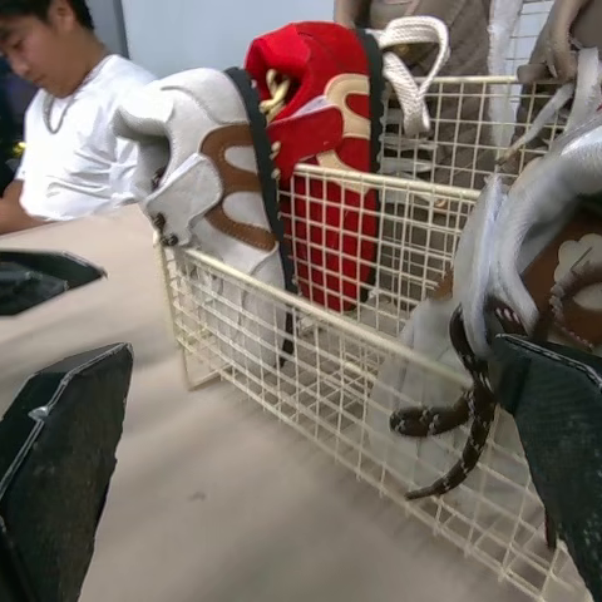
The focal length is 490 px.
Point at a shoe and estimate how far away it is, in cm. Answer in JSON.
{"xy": [319, 74], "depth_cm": 23.9}
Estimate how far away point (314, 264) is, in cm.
28.6
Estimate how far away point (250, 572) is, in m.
0.20
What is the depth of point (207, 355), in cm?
32.9
